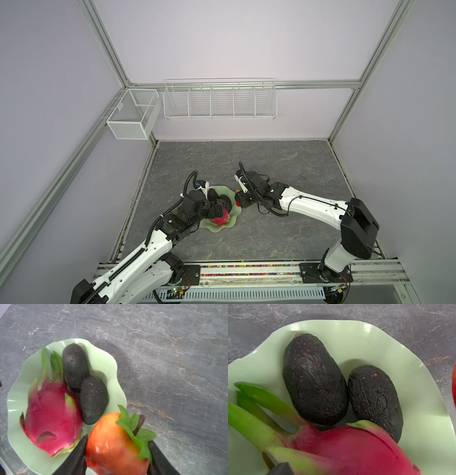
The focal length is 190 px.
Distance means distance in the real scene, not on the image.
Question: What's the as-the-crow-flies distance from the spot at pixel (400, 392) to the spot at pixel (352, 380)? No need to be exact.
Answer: The spot at pixel (400, 392) and the spot at pixel (352, 380) are 6 cm apart.

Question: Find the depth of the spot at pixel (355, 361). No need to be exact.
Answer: The photo places the spot at pixel (355, 361) at a depth of 23 cm.

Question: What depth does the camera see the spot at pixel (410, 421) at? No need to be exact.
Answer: The camera depth at the spot at pixel (410, 421) is 22 cm.

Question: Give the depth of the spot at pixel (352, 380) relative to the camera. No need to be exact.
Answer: The spot at pixel (352, 380) has a depth from the camera of 20 cm.

